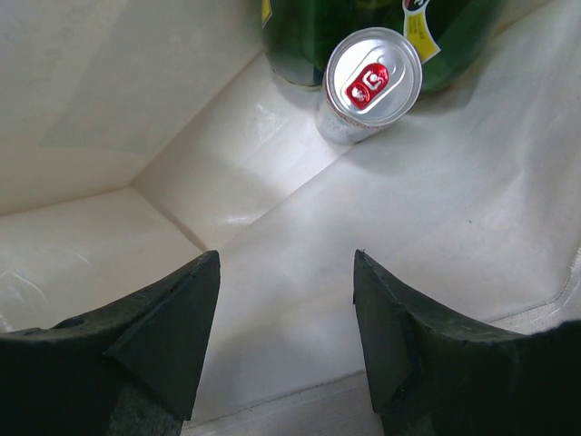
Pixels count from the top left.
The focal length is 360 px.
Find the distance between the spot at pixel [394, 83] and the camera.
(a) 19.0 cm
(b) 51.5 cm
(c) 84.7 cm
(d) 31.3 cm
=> (a)
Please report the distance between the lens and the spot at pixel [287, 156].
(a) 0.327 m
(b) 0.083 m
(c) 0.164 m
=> (a)
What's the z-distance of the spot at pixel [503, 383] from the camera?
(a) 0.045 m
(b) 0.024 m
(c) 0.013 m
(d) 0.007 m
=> (a)
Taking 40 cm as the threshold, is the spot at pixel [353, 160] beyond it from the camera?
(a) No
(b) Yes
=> (a)
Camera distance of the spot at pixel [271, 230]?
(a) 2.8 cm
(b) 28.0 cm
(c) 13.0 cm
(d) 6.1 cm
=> (b)
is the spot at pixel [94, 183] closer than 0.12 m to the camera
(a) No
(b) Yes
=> (a)
